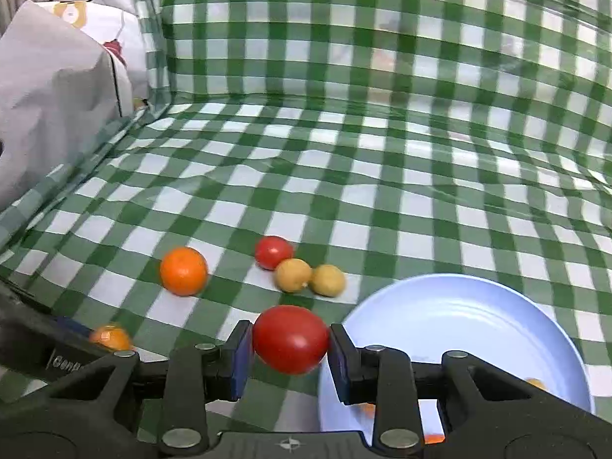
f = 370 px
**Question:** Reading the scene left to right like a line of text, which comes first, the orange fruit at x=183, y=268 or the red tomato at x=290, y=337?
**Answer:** The orange fruit.

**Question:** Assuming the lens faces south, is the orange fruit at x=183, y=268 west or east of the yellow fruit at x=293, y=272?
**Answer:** East.

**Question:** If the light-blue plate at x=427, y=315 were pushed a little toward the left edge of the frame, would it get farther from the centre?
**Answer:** No.

